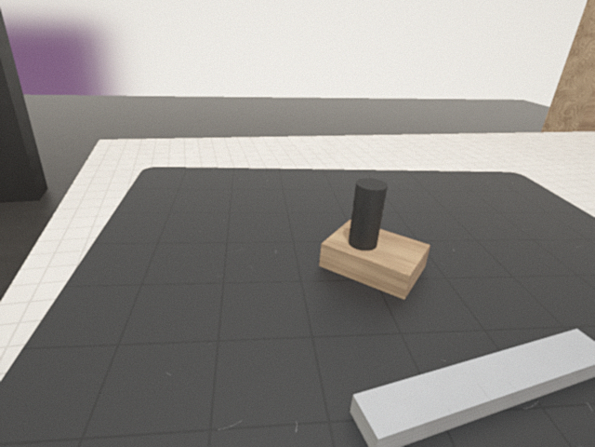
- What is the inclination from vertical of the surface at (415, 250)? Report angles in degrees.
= 90
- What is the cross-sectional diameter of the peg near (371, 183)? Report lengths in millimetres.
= 23
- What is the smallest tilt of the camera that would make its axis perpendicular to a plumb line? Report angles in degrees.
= 28
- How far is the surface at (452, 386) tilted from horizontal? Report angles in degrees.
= 0
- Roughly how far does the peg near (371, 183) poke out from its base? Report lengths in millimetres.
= 50
